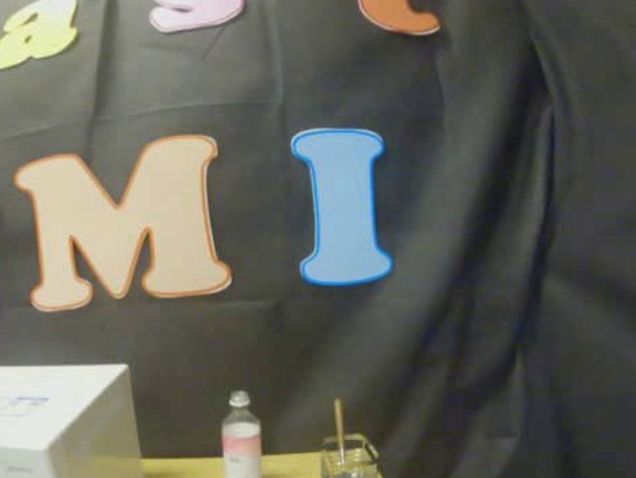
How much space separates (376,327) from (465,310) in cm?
18.1

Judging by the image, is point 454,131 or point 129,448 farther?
point 454,131

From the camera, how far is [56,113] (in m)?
0.688

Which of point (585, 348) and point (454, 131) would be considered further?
point (454, 131)

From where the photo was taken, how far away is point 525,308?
78.3cm

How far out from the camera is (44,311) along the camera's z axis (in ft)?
2.132

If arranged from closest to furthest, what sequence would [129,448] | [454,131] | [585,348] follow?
[129,448], [585,348], [454,131]

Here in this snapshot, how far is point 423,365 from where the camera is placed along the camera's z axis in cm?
75.6

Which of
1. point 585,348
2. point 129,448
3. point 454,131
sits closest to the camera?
point 129,448

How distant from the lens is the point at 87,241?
667 mm

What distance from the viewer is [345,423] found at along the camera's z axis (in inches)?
28.48

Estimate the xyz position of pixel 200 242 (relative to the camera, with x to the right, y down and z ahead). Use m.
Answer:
(-0.191, 0.003, 0.697)

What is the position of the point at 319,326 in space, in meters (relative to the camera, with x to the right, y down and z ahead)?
(0.004, 0.167, 0.727)

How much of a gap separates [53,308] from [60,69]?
1.793 ft

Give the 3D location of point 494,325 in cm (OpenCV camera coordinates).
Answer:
(34.5, 16.4, 77.6)

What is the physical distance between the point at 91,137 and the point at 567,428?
3.498 ft

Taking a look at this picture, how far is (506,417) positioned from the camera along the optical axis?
0.778 metres

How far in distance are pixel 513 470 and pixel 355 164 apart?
2.505 ft

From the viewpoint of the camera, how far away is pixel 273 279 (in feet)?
2.344

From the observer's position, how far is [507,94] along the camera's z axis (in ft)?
2.590

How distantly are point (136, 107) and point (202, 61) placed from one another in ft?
0.515

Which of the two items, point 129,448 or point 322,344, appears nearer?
point 129,448

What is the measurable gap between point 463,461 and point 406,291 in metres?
0.435
